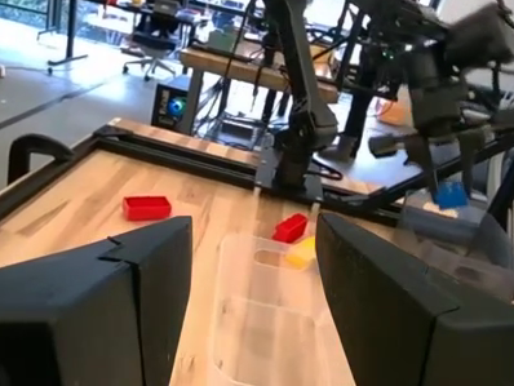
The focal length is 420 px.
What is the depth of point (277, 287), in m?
0.530
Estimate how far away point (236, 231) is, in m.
0.631
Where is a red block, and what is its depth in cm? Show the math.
Position in the image: (143, 208)
Endpoints: (123, 208), (171, 208)
Size in pixels = 171 - 123 = 48 px
Real size ≈ 6.9 cm
Distance = focal length × real size / size in pixels = 420 × 6.9 / 48 = 60.4 cm
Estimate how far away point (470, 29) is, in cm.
52.3
